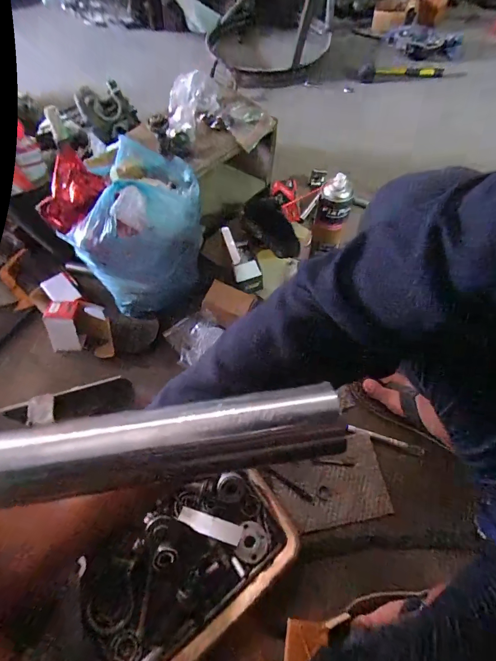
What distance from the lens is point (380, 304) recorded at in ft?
0.750

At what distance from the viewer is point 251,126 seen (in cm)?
71.9

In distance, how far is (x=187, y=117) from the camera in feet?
2.370

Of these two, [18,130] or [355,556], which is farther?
[18,130]

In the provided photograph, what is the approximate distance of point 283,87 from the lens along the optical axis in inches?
46.16

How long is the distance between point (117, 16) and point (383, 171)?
1.204 m

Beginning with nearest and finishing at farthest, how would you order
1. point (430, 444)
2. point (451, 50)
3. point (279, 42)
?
point (430, 444)
point (451, 50)
point (279, 42)

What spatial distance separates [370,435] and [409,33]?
4.904ft

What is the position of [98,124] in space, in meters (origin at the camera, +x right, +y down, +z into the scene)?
(-0.340, -0.468, 0.777)

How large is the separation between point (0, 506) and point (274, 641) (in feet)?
1.599

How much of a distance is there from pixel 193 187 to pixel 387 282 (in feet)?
1.374

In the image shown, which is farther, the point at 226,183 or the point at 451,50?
the point at 451,50

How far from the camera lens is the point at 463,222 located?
20.5 cm

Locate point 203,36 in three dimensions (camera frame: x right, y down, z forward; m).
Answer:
(-0.177, -1.155, 1.347)

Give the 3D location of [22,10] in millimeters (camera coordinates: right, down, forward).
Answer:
(-947, -1346, 1441)

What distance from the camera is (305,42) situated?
1334mm

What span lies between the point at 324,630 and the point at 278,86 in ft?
4.634

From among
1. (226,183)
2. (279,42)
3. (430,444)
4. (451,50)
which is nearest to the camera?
(430,444)

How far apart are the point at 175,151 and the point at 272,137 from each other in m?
0.227

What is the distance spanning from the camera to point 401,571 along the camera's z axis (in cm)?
53.8

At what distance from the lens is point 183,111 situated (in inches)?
27.95

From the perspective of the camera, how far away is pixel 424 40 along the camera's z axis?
125.9 cm

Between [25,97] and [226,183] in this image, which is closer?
[226,183]
